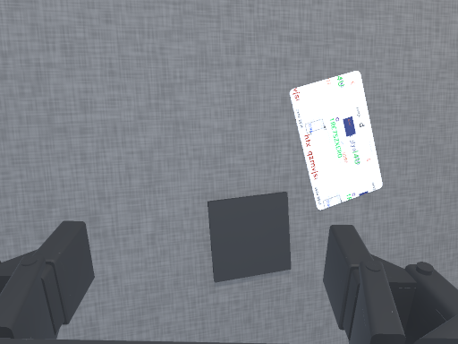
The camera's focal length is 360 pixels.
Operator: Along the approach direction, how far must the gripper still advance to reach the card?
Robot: 12cm
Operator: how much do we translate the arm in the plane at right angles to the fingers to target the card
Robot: 8cm right; 1cm up
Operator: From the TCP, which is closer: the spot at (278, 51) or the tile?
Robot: the tile
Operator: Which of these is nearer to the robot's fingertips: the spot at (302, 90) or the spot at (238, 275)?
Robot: the spot at (238, 275)
